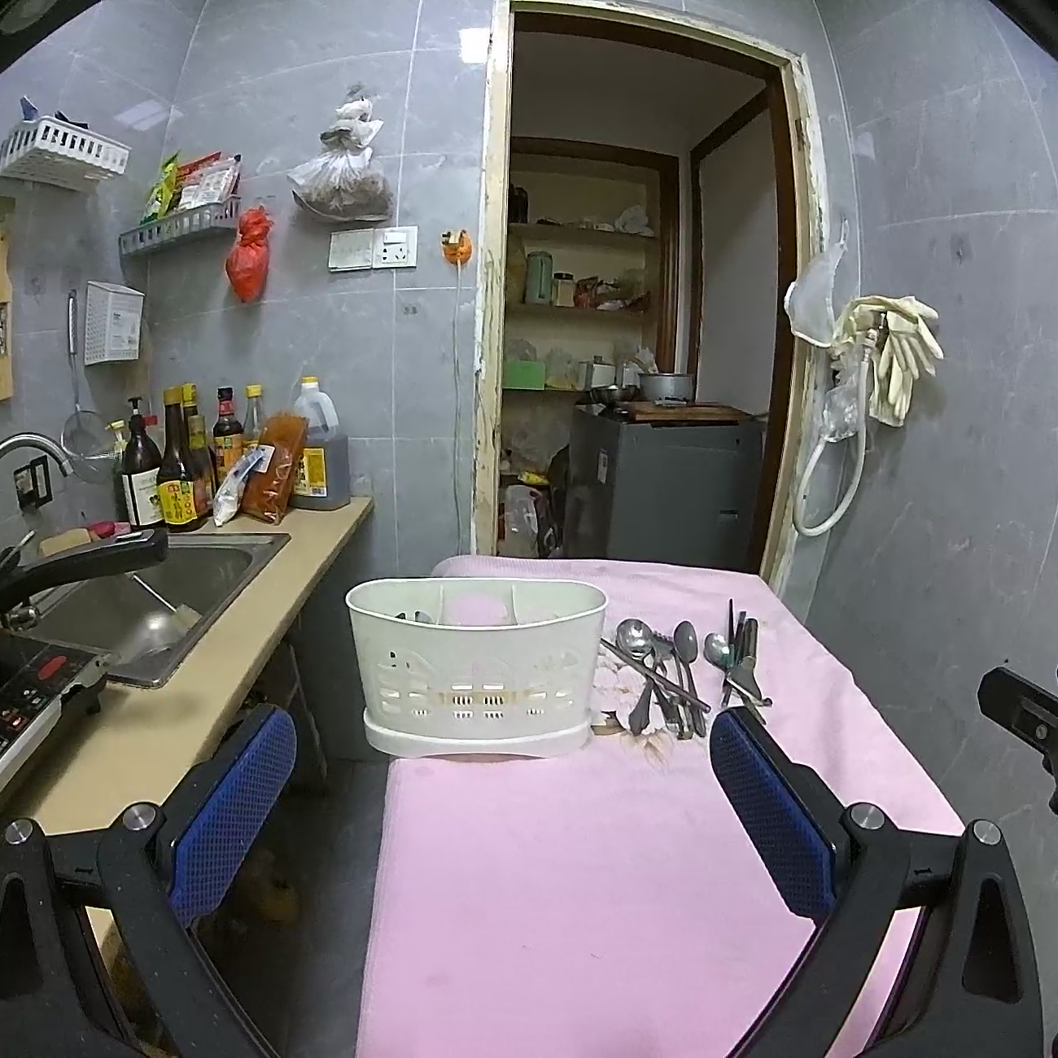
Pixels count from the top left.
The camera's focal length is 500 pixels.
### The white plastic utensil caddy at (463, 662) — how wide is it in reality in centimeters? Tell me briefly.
17.0 centimetres

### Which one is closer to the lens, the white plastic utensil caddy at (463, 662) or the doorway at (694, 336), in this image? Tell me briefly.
Should be the white plastic utensil caddy.

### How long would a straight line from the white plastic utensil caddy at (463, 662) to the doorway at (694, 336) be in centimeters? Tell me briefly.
I get 198.5 centimetres.

